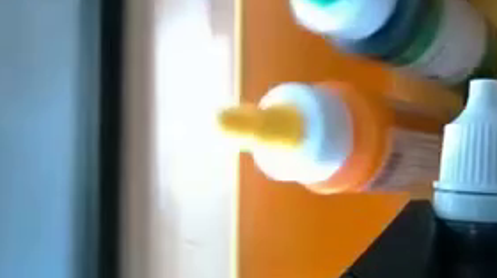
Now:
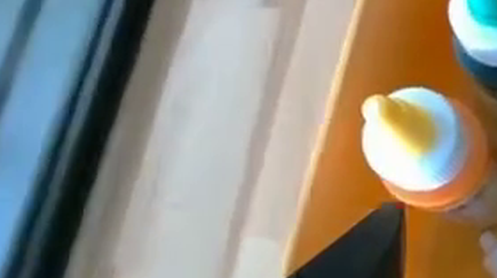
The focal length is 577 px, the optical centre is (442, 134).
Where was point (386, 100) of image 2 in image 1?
[229, 110]
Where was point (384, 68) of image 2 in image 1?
[291, 67]
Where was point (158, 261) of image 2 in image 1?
out of view
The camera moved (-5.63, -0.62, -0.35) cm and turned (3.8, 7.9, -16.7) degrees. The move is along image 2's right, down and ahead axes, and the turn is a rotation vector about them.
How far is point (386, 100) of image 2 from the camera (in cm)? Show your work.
In image 1: (229, 110)
Lens distortion: small
With the camera's turn undone = (229, 110) rotated by (-3.8, -7.9, 16.7) degrees = (147, 72)
Disparity in x = 147 − 386 = -239 px
Pixels from centre = 147 − 442 = -295 px
Depth = (focal length × move right − pixels from centre × move ahead) ÷ disparity = (577 × (-5.63) − (-295) × (-0.35)) ÷ (-239) = (-3248.51 − 103.25) ÷ (-239) = -3351.76 ÷ (-239) = 14.0 cm
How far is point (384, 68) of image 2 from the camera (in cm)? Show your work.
In image 1: (291, 67)
Lens distortion: small
With the camera's turn undone = (291, 67) rotated by (-3.8, -7.9, 16.7) degrees = (227, 49)
Disparity in x = 227 − 384 = -157 px
Pixels from centre = 227 − 442 = -215 px
Depth = (focal length × move right − pixels from centre × move ahead) ÷ disparity = (577 × (-5.63) − (-215) × (-0.35)) ÷ (-157) = (-3248.51 − 75.25) ÷ (-157) = -3323.76 ÷ (-157) = 21.2 cm
